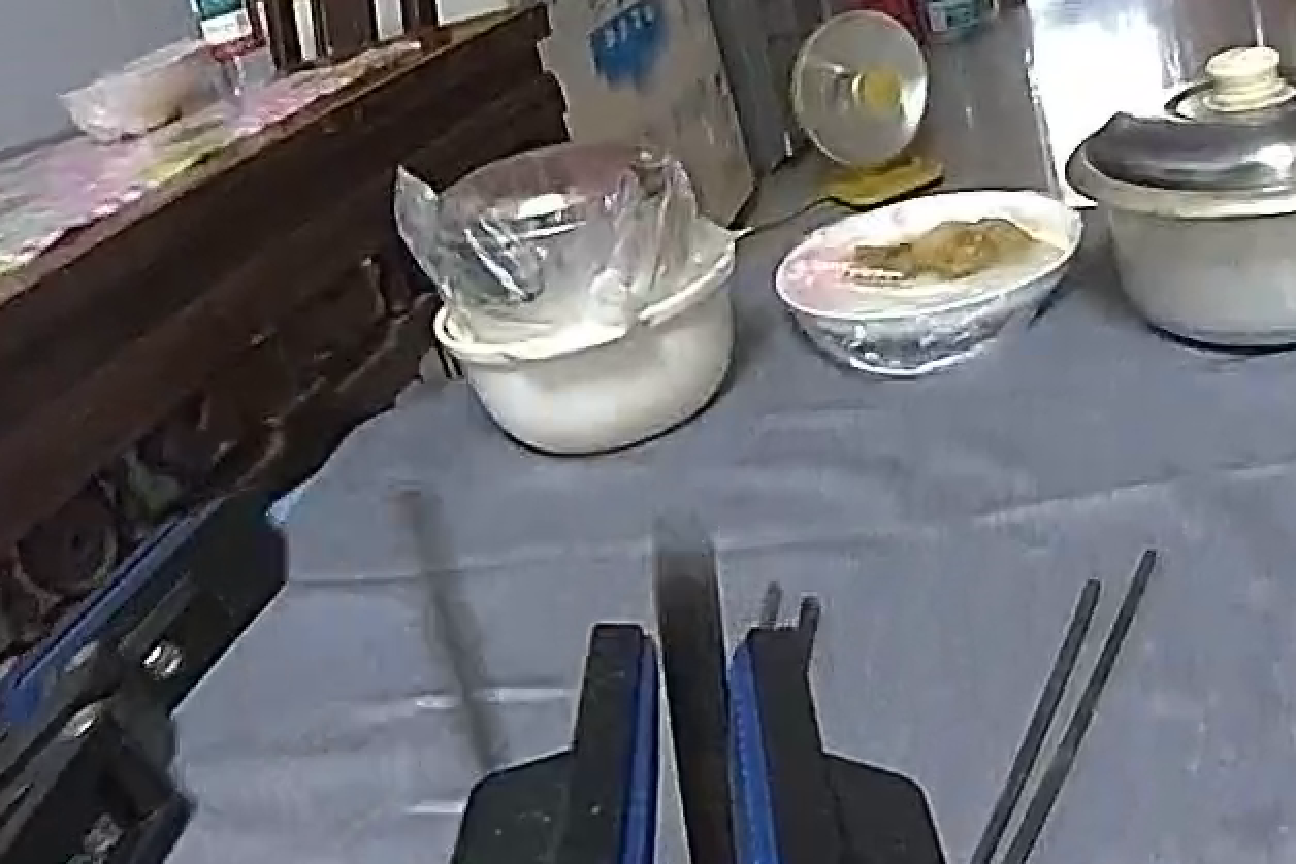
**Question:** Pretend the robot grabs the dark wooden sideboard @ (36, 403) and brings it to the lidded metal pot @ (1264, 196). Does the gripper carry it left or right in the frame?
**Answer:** right

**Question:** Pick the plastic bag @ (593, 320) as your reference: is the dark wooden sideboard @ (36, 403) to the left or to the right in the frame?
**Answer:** left

